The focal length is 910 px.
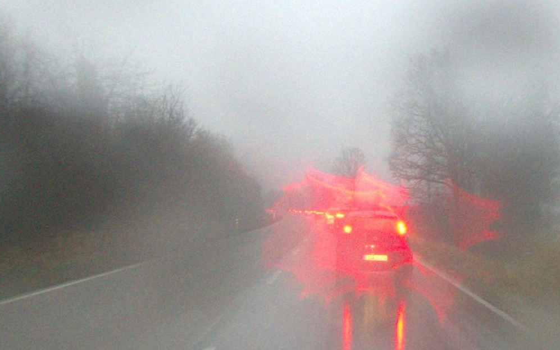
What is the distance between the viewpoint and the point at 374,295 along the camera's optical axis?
18312mm

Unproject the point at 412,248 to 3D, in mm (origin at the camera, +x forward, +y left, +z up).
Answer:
(18296, -2695, -1417)

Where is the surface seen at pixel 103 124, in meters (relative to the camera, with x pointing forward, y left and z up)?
(41.22, 7.77, 2.12)

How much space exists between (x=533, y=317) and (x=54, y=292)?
8.49 meters

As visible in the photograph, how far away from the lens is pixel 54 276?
67.7 ft

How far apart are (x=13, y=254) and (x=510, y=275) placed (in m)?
13.9

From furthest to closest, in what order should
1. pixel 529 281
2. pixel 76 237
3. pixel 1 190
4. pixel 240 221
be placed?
pixel 240 221, pixel 76 237, pixel 1 190, pixel 529 281

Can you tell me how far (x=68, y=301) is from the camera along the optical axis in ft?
48.8

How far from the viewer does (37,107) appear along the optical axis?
108 feet

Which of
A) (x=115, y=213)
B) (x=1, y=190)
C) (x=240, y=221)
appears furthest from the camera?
(x=240, y=221)

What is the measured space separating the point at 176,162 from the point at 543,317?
4419 cm

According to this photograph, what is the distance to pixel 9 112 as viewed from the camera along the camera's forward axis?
32.3 meters

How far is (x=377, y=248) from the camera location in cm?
1835

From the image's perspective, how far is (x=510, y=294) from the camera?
16101 mm

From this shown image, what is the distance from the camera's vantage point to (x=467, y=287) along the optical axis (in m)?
18.0

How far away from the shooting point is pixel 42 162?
31607 mm

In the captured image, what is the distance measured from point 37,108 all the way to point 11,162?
14.9 ft

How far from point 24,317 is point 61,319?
0.49m

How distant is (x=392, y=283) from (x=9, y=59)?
19614 mm

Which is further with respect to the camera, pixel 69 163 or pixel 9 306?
pixel 69 163

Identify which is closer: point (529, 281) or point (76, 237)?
point (529, 281)

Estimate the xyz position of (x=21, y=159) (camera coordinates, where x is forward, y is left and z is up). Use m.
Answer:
(31.02, 8.49, 0.46)

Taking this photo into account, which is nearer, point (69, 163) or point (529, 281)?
point (529, 281)
